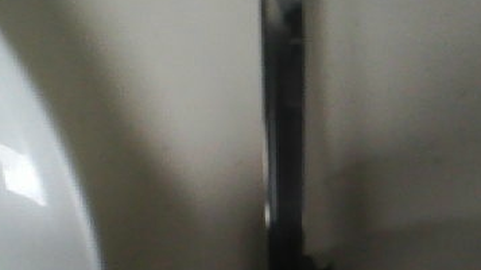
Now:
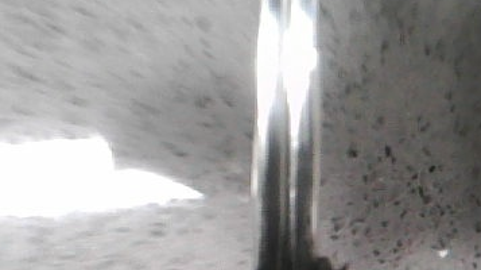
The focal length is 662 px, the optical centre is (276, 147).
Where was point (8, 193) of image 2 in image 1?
out of view
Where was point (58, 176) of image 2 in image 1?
out of view
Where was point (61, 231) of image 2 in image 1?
out of view
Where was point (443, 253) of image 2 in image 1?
out of view
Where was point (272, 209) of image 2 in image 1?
moved
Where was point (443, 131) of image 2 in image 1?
out of view
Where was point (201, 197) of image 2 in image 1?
out of view
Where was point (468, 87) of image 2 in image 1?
out of view
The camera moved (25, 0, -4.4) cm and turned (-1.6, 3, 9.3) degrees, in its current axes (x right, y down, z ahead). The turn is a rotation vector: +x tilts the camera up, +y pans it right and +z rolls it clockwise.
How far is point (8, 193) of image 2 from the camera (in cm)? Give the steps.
Same point in image 1: out of view, so can't triangulate
Estimated depth ≈ 17.3 cm
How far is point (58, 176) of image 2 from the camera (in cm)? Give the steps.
Same point in image 1: out of view, so can't triangulate
Estimated depth ≈ 17.2 cm
